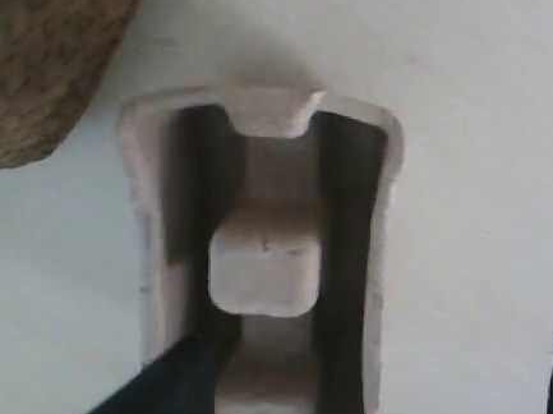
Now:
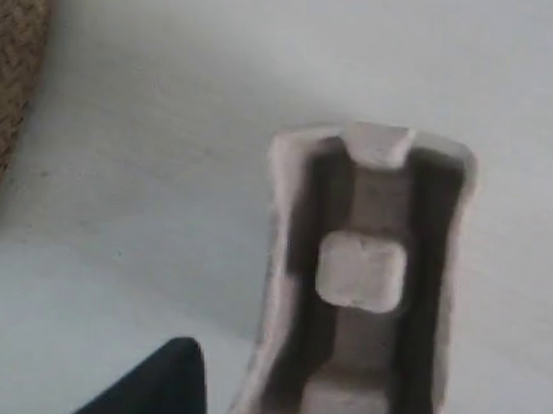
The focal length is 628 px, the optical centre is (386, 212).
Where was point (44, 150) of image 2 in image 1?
[170, 6]
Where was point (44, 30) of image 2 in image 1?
out of view
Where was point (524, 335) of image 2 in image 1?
out of view
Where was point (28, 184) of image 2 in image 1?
[141, 53]
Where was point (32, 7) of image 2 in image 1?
out of view
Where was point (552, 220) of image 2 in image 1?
out of view
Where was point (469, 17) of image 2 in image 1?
out of view
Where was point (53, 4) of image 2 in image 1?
out of view
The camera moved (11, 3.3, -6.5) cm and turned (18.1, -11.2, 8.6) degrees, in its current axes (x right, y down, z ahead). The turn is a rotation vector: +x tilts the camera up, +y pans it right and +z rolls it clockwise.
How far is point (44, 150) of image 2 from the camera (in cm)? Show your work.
Match in image 1: (170, 6)
Lens distortion: small
Without the rotation = (170, 6) rotated by (-18.1, 11.2, -8.6) degrees = (295, 238)
Parallax in x = 295 - 44 = 251 px
Pixels from centre = 295 - 386 = -91 px
Depth = (focal length * move right - pixels from centre * move ahead) / parallax = (628 * 11 - (-91) * (-6.5)) / 251 = (6908 - 591.5) / 251 = 6316.5 / 251 = 25.2 cm
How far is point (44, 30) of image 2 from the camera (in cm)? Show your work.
Match in image 1: out of view, so can't triangulate
Depth by eye: about 24.8 cm
